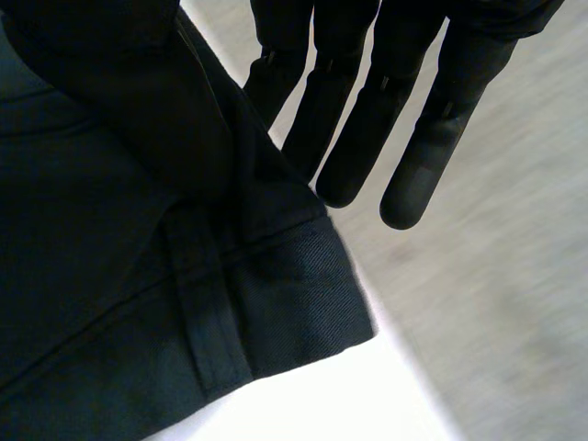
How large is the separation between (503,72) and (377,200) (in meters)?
0.231

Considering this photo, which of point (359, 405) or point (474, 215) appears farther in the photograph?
point (474, 215)

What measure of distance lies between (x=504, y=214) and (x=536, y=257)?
64 millimetres

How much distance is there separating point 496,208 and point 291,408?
37.1 centimetres

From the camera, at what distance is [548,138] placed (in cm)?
44.5

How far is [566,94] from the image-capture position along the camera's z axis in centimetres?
43.9

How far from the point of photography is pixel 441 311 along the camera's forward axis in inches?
19.18

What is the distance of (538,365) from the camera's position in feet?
1.446

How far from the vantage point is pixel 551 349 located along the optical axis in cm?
43.6

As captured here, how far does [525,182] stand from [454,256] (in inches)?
5.03

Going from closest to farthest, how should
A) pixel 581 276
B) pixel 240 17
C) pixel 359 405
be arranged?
pixel 359 405, pixel 581 276, pixel 240 17

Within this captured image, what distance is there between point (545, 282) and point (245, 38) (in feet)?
1.911

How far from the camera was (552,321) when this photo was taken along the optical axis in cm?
43.7

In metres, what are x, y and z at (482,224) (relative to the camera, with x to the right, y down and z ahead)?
(0.251, 0.009, 0.471)

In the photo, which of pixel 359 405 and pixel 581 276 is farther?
pixel 581 276

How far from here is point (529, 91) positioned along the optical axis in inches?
17.88

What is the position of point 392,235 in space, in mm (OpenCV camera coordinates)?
(145, 26, 516)

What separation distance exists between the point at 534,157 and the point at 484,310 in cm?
20.5

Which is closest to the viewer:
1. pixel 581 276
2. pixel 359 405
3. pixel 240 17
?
pixel 359 405

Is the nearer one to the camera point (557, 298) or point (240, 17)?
point (557, 298)

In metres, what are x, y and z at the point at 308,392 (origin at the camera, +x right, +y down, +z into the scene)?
(0.014, 0.135, 0.279)

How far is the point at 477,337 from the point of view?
46.9 cm

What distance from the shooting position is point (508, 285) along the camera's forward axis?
1.499 ft
